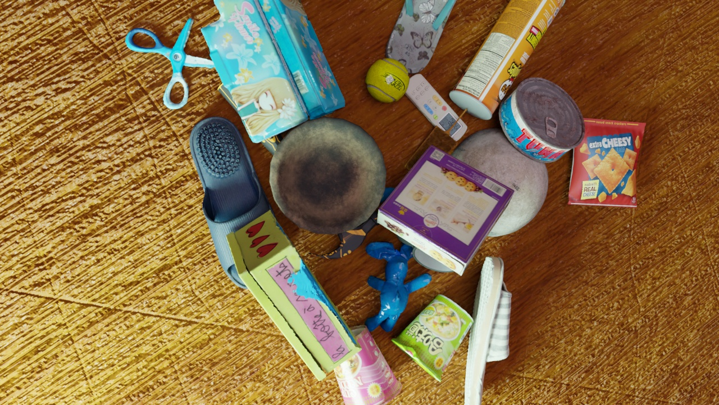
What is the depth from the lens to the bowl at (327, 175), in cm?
73.5
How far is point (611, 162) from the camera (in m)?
0.850
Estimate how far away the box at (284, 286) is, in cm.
72.5
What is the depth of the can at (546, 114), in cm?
80.8
